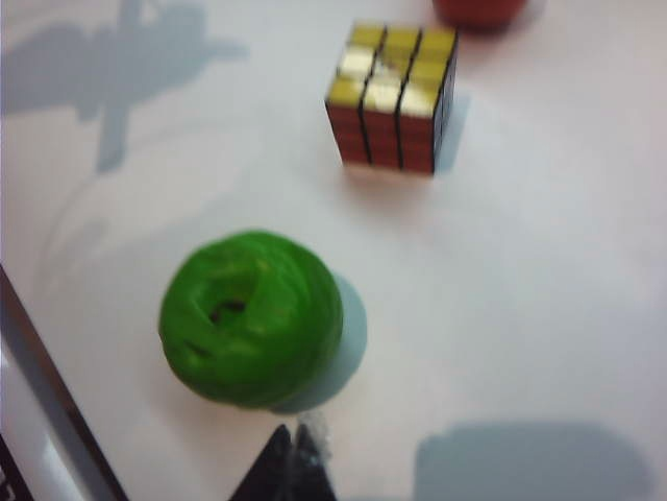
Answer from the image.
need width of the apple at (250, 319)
Probably around 0.076 m.
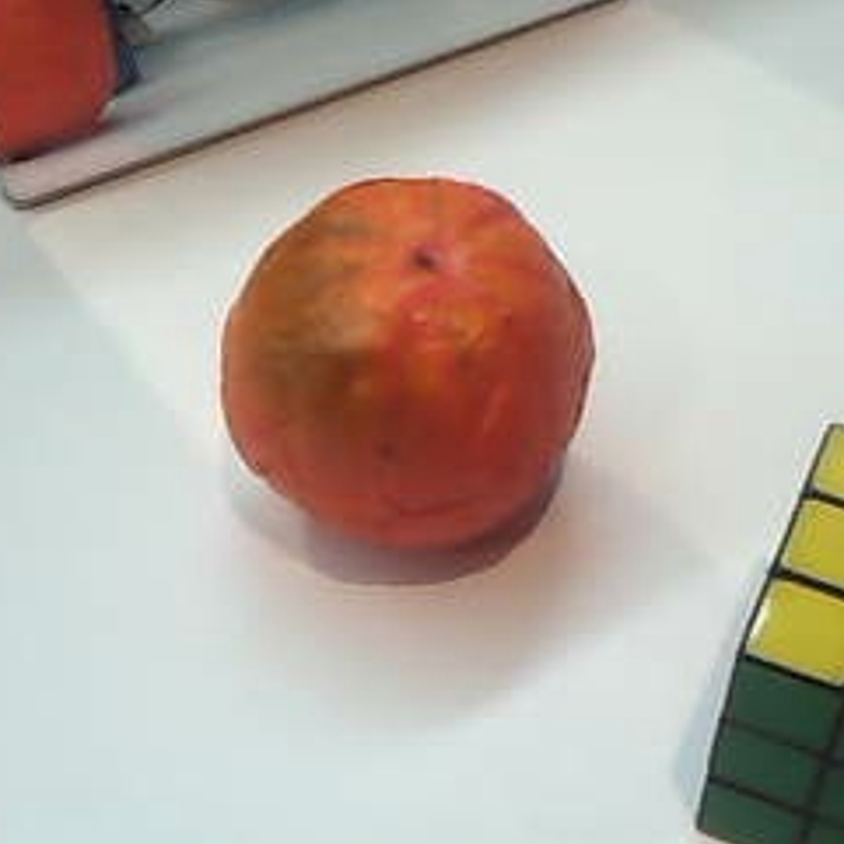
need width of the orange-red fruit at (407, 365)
Probably around 0.071 m.
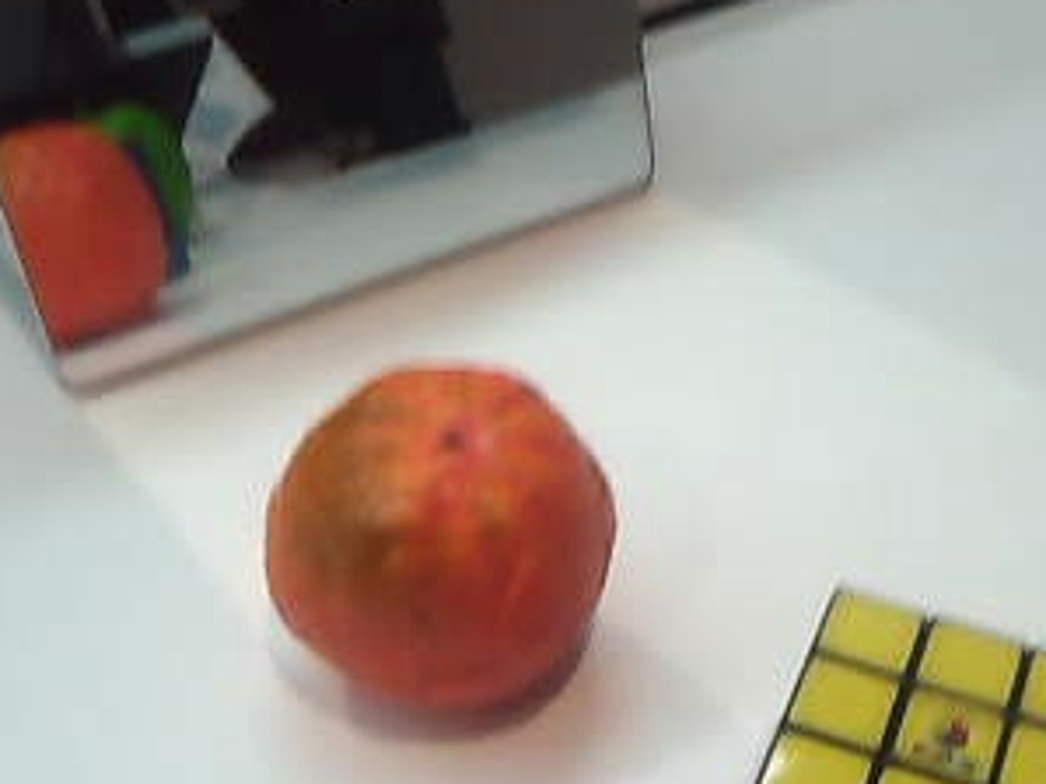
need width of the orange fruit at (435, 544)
Probably around 0.071 m.
